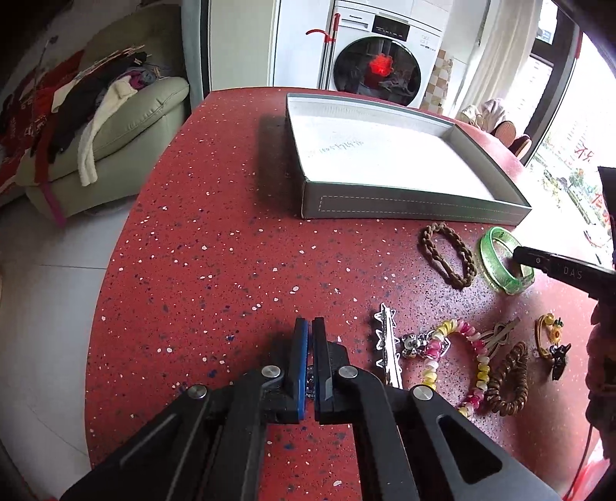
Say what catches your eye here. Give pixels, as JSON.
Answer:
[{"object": "small dark trinket", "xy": [310, 380]}]

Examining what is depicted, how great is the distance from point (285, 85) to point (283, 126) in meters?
1.104

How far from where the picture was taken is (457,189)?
0.760 ft

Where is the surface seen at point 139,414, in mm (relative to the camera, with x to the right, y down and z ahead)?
(-99, 87, 89)

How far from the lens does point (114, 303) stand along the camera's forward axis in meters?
0.122

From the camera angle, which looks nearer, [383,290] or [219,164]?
[383,290]

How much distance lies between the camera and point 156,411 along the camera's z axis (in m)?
0.093

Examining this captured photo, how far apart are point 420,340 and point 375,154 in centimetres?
20.4

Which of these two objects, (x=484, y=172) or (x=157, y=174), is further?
(x=484, y=172)

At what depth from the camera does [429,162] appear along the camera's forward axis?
25.5 cm

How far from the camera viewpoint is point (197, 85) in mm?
733

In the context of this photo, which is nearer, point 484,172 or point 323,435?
point 323,435

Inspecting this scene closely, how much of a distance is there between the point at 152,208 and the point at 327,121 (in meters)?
0.240

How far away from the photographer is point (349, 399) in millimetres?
66

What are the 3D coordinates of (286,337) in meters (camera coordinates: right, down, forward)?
(-0.014, 0.041, 0.128)

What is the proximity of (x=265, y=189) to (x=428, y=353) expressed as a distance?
6.86 inches

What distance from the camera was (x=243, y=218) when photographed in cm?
17.3

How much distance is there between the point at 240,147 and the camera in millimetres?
232
